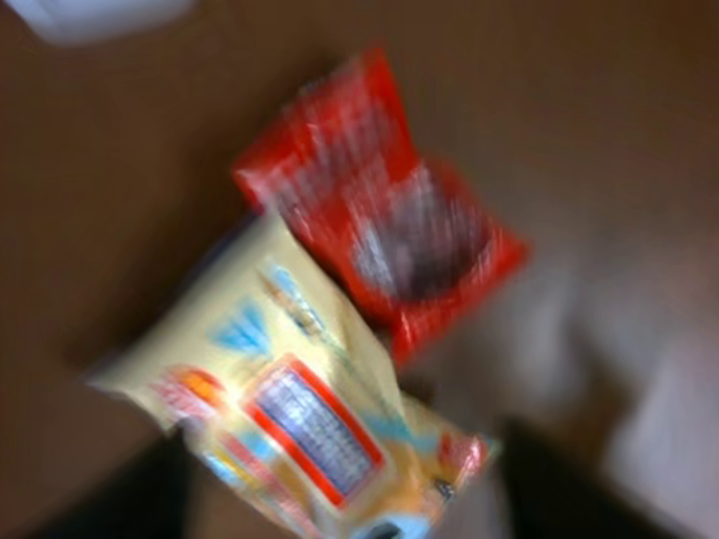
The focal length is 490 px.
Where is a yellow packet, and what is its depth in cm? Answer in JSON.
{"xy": [261, 366], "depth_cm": 27.5}
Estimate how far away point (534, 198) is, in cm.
34.2
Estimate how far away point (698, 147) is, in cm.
37.1
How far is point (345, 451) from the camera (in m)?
0.282
